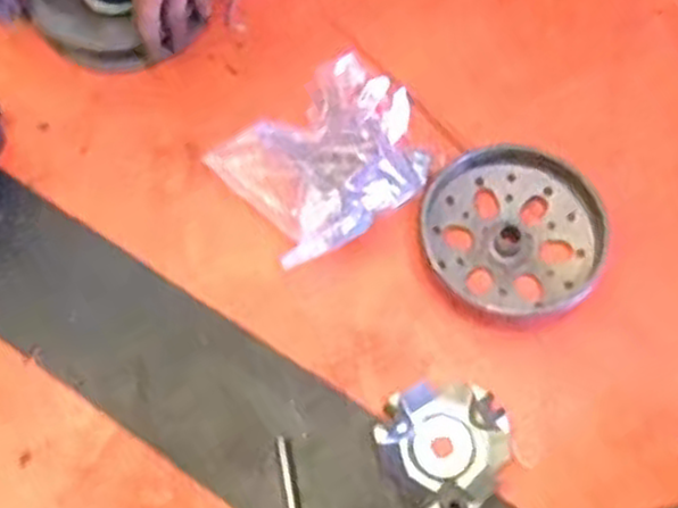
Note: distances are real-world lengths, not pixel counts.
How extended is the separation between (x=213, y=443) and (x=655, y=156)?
0.399m

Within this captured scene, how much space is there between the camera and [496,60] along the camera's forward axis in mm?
707

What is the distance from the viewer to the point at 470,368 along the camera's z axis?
598mm

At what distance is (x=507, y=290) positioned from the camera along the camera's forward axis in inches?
24.52

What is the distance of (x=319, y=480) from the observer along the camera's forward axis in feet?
1.883

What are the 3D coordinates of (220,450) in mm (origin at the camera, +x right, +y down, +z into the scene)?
(-80, 132, 581)

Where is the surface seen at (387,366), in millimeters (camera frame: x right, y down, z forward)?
(34, 79, 606)

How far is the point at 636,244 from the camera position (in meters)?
0.631

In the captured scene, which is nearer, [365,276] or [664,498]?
[664,498]

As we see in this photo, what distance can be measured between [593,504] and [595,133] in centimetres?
28.2

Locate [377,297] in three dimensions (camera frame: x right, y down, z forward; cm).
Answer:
(2.8, 3.2, 62.9)

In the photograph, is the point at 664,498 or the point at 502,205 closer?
the point at 664,498

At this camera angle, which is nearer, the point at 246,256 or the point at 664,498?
the point at 664,498

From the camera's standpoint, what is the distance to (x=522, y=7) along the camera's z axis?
0.733 metres

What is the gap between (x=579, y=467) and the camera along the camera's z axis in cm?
57.4

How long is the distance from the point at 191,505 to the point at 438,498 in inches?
6.41

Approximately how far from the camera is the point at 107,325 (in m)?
0.622

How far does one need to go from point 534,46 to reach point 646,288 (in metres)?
0.231

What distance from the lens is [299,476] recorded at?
575 millimetres

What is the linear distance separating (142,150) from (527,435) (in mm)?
364

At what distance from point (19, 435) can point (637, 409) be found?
424mm
